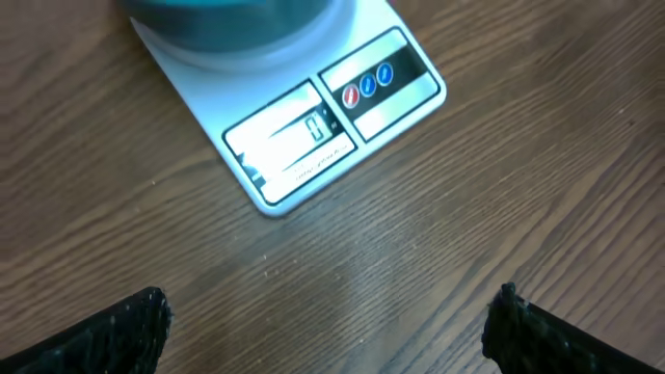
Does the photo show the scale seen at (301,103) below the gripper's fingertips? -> No.
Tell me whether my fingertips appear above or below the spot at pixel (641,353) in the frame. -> Above.
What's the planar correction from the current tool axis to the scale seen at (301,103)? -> 2.0 centimetres left, then 2.6 centimetres up.
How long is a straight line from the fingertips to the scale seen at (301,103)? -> Approximately 15.0 centimetres.
